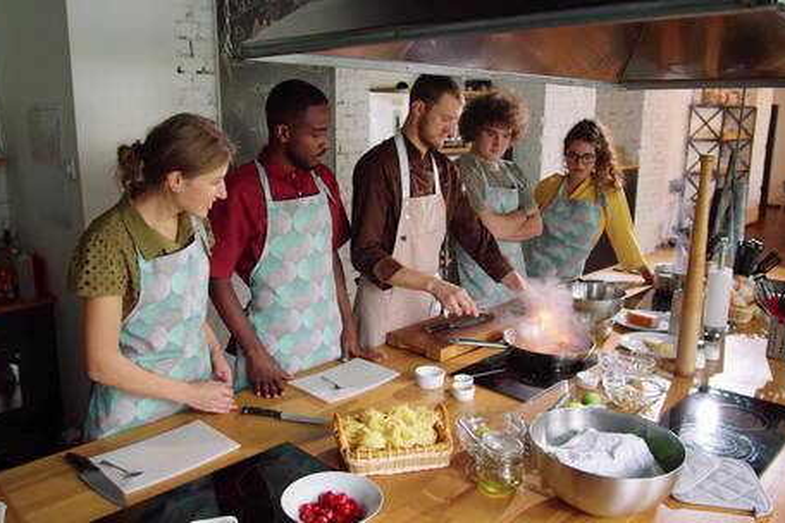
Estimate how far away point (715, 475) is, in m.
1.296
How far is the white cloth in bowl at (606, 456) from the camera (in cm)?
124.2
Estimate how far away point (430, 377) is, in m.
1.788
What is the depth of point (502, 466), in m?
1.304
